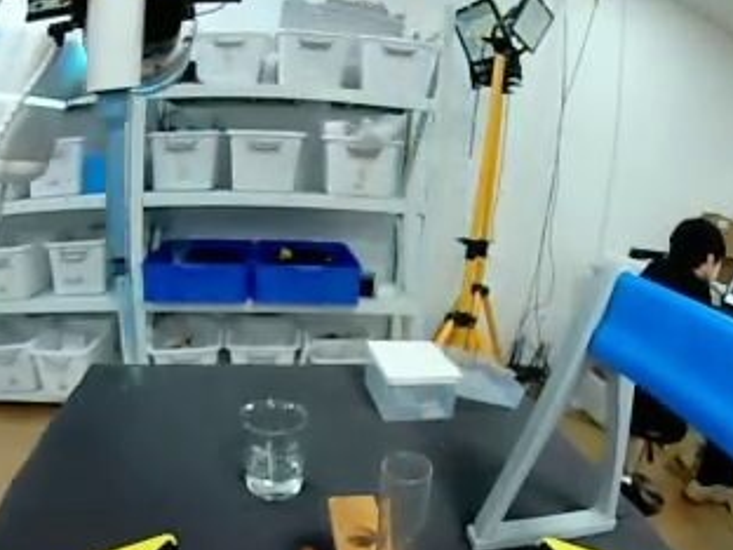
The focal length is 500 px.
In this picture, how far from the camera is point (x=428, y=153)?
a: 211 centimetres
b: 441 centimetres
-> a
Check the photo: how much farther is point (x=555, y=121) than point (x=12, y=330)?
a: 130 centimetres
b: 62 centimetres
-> b
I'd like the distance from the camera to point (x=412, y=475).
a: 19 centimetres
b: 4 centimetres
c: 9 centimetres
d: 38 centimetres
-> a
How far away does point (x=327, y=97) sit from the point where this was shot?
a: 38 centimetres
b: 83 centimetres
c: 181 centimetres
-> c
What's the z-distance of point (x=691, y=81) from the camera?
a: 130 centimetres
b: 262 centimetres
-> b
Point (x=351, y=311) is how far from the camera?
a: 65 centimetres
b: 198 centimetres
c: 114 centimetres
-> b
